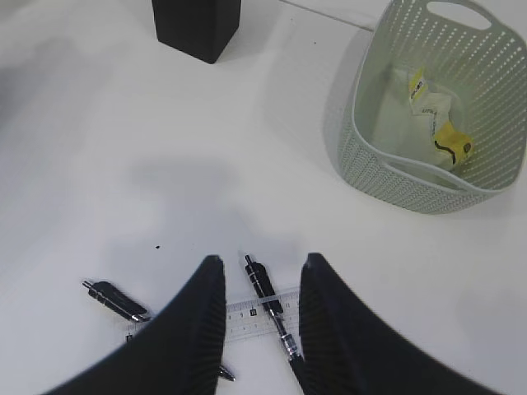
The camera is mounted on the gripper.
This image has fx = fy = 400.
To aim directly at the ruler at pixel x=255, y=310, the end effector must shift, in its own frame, down.
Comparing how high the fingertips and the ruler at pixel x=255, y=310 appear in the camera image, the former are higher.
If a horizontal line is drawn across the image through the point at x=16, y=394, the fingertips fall above it.
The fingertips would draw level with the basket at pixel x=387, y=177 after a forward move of 0.219 meters.
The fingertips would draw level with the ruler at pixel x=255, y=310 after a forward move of 0.166 meters.
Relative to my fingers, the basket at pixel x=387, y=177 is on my right.
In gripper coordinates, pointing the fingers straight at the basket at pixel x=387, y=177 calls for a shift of 0.114 meters to the right and 0.069 meters down.
